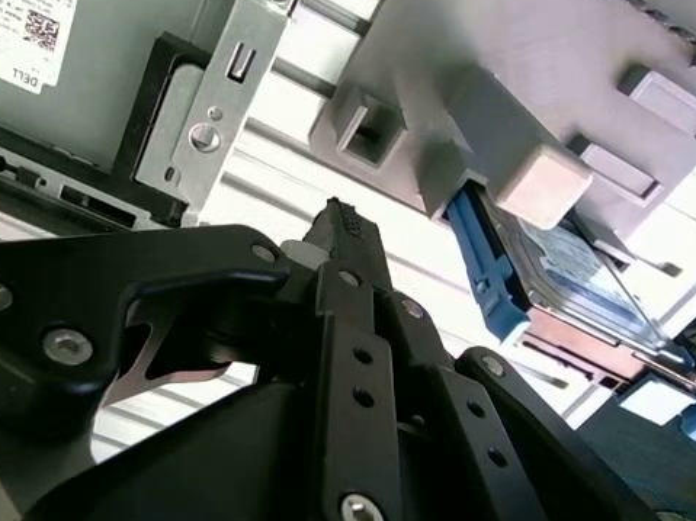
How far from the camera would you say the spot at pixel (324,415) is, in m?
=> 0.079 metres
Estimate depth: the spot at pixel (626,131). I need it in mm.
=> 353 millimetres
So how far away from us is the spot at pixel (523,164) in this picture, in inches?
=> 8.6 inches
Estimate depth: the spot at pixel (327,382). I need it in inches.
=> 3.4 inches
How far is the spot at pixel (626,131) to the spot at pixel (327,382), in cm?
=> 32.8 centimetres
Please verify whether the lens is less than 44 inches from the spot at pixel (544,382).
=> yes
